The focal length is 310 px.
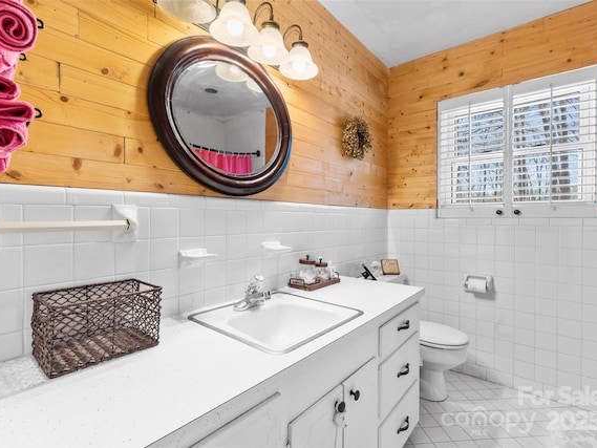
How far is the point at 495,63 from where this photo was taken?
93.6 inches

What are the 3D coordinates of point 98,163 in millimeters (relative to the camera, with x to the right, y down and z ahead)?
(-658, -199, 989)

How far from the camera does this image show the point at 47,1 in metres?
0.89

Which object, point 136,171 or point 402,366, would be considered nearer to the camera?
point 136,171

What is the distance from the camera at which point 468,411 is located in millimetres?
1996

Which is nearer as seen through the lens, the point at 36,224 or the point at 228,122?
the point at 36,224

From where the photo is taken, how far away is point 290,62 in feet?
5.12

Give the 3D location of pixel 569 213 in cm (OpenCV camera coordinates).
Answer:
(179, -7, 209)

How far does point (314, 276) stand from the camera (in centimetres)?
173

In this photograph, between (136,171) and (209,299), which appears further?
(209,299)

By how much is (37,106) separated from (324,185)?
4.94 ft

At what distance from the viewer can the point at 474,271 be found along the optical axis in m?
2.44

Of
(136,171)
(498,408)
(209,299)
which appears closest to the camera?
(136,171)

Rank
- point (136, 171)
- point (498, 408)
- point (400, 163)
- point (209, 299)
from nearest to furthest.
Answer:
point (136, 171), point (209, 299), point (498, 408), point (400, 163)

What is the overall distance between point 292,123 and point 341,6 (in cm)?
97

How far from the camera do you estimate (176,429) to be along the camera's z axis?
0.56 meters

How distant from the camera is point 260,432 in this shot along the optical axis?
744 mm

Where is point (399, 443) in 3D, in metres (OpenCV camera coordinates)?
(0.48, 1.05, 1.49)

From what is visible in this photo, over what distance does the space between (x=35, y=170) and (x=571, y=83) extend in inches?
117

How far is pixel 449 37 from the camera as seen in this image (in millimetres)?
2427

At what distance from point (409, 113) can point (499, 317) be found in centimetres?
181

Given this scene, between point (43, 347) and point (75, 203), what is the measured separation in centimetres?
42

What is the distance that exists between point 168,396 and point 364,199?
210 centimetres
